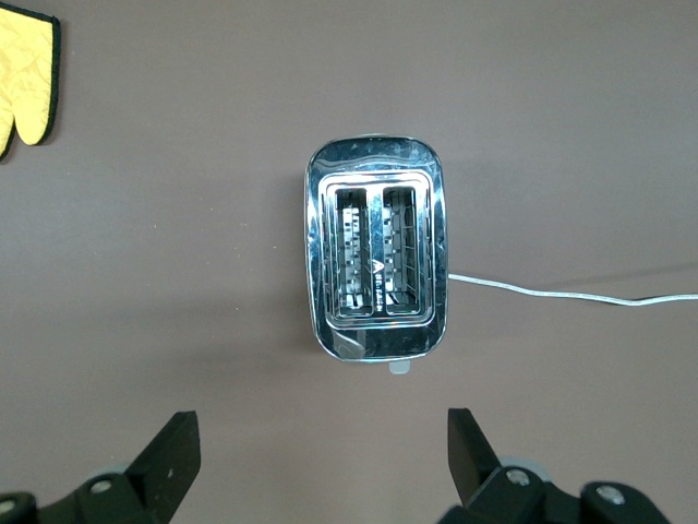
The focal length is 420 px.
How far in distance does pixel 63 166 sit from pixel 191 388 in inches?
15.08

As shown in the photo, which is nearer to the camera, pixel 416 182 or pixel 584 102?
pixel 416 182

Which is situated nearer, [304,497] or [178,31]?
[178,31]

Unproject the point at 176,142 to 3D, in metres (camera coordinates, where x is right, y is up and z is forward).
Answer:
(-0.260, 0.180, 0.623)

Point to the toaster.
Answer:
(376,262)

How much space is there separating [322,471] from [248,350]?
226mm

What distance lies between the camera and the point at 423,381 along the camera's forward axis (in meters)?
0.659

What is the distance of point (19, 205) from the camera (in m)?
0.622

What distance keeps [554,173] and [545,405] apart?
14.30 inches

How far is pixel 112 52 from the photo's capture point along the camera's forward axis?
612 mm

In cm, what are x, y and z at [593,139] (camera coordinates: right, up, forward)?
(36.7, 18.8, 63.3)

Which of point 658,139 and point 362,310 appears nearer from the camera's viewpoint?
point 362,310

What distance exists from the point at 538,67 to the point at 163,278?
647mm

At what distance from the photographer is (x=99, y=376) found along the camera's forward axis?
0.647 meters

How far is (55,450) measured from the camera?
656 mm

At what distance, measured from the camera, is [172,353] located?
0.647 meters

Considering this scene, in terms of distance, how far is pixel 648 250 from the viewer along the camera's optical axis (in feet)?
2.125

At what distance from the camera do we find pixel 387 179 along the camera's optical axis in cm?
45.2
